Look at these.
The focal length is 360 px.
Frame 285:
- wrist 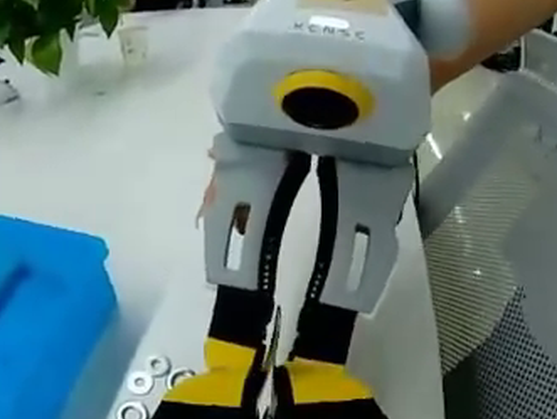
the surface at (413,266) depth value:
273mm
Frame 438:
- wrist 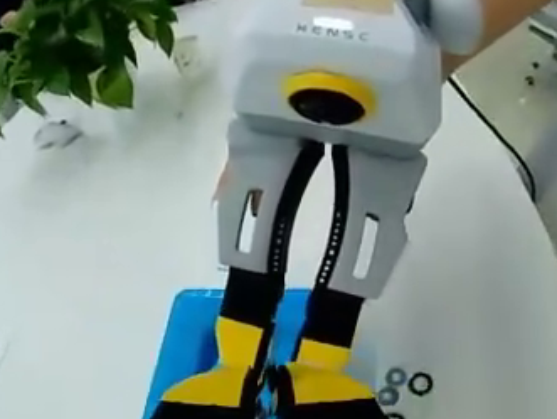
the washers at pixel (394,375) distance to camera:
234mm
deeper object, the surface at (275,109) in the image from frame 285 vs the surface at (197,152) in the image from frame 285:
the surface at (197,152) in the image from frame 285
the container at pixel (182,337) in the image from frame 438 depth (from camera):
247mm
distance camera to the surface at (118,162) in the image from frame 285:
374mm
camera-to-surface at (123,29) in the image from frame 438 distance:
448mm
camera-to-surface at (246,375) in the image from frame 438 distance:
105mm
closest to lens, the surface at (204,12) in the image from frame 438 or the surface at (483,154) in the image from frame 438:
the surface at (483,154) in the image from frame 438
